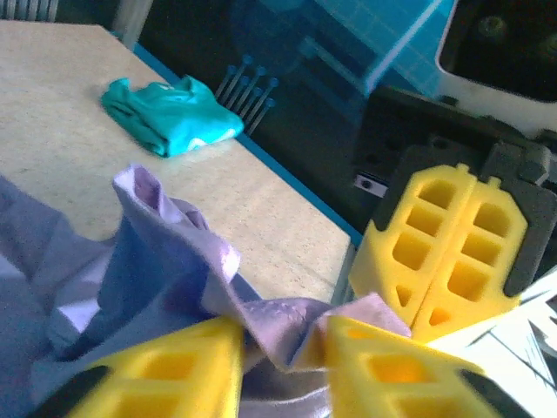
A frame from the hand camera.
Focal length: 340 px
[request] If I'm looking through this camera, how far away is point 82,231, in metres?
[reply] 0.379
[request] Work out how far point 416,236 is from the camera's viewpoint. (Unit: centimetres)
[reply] 10.9
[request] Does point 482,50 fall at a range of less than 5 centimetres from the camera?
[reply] no
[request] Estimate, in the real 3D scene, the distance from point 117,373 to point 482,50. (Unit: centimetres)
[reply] 13.0
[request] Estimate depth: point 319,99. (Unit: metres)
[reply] 0.693
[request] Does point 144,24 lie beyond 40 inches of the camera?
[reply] no
